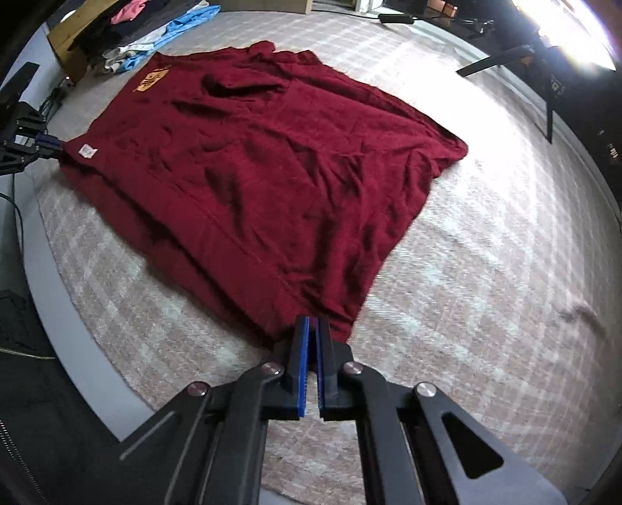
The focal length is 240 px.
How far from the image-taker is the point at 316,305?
137mm

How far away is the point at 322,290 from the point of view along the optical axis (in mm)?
139

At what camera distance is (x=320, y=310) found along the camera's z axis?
0.14 m

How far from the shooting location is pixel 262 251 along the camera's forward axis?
146 millimetres

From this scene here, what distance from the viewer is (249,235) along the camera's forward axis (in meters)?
0.15

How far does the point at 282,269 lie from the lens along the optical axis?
14.4 centimetres

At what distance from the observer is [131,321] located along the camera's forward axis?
165 millimetres

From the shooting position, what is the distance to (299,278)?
142mm
